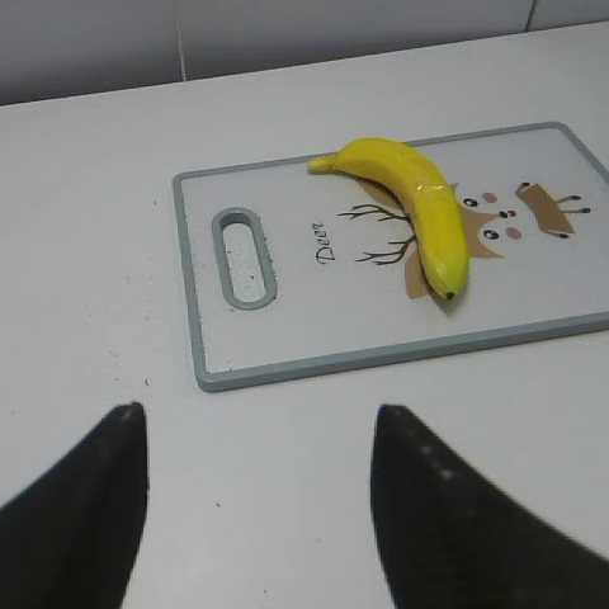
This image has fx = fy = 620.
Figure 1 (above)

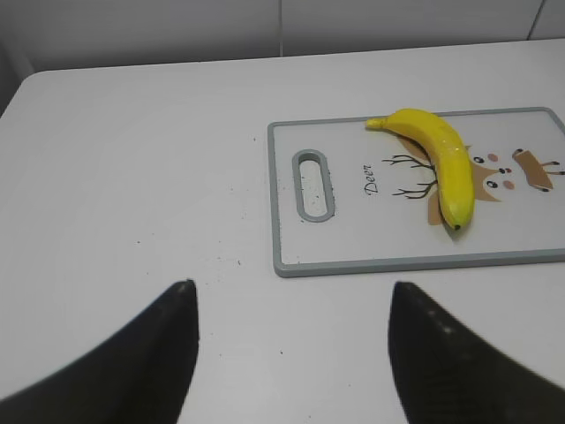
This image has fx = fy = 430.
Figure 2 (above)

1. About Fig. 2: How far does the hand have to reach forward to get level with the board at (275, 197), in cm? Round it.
35 centimetres
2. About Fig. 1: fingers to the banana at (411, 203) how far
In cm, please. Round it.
41 centimetres
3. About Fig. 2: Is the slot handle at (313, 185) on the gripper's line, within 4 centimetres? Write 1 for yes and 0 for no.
0
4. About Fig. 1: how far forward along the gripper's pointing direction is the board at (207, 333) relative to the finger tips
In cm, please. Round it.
31 centimetres
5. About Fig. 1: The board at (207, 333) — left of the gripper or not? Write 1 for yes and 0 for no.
1
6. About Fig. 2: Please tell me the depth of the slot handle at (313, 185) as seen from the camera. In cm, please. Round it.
50 centimetres
